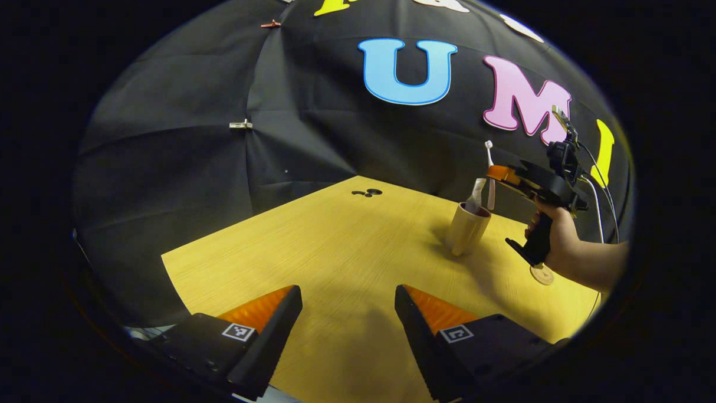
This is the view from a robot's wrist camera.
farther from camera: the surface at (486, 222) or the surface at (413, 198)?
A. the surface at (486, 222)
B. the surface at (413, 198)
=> B
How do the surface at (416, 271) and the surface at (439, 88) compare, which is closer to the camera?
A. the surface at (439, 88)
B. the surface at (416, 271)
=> B
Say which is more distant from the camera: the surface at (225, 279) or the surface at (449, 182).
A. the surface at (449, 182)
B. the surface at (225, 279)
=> A
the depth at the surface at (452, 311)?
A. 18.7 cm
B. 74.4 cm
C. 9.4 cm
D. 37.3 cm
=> C
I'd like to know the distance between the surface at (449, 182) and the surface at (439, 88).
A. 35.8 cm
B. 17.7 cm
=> A
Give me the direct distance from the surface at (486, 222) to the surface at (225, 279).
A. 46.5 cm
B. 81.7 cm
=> A
